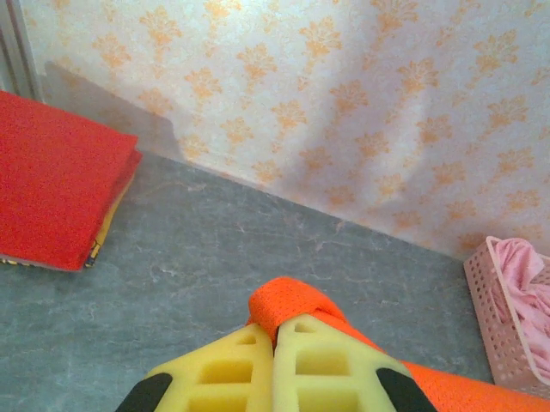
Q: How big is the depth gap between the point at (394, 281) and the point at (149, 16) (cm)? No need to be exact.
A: roughly 13 cm
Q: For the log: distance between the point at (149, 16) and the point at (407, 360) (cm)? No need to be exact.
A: roughly 62 cm
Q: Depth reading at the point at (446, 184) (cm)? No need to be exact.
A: roughly 58 cm
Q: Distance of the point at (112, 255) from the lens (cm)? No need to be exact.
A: roughly 47 cm
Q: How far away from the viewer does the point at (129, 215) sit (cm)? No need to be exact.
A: roughly 52 cm
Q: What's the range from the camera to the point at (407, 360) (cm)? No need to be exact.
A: roughly 50 cm
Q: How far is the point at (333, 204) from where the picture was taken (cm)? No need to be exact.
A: roughly 65 cm
